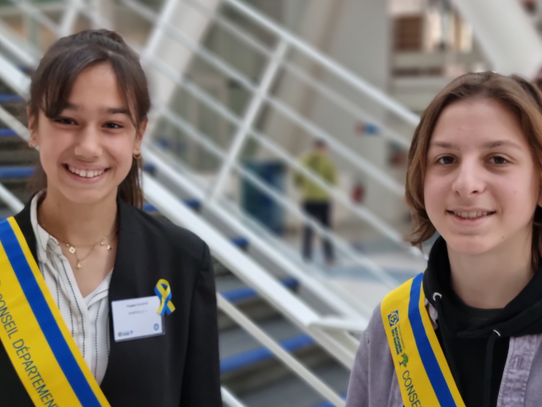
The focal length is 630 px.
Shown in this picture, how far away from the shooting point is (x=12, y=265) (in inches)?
39.8

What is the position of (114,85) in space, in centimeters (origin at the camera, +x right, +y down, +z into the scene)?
(-25, -19, 99)

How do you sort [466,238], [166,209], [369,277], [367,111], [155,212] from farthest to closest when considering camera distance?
[367,111]
[369,277]
[166,209]
[155,212]
[466,238]

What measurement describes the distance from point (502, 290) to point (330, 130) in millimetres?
9769

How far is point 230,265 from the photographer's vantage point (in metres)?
2.11

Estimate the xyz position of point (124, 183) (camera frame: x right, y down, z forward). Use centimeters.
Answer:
(-27, -4, 116)

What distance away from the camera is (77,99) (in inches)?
38.1

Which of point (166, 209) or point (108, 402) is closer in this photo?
point (108, 402)

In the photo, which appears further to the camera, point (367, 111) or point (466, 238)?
point (367, 111)

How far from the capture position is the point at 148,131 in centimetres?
321

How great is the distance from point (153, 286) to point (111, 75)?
349 mm

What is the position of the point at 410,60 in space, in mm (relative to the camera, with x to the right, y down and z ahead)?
(2241, -2292, 10156)

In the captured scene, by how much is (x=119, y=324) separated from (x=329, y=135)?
9.67 meters

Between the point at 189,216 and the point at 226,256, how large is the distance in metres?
0.30

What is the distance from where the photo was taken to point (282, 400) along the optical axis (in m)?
2.48

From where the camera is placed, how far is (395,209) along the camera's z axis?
10538 millimetres

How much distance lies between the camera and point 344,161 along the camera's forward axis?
1023 centimetres

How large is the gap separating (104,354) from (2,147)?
194 centimetres

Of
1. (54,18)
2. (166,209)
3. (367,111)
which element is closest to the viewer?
(166,209)

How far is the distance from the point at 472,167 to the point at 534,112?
0.12 metres

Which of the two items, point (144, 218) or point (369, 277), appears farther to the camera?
point (369, 277)

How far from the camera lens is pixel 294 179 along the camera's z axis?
7379 millimetres

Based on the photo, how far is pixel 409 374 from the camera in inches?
40.1
